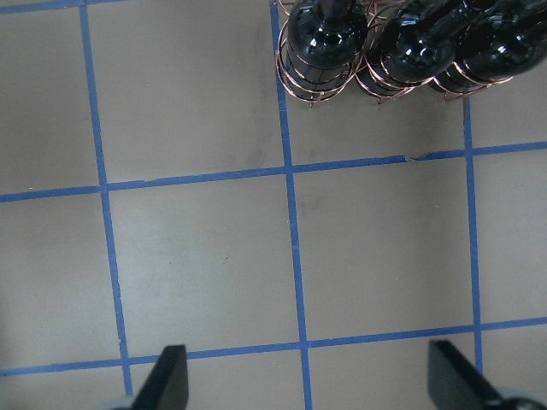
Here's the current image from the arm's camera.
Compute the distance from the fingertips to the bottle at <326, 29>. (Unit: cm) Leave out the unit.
26.5

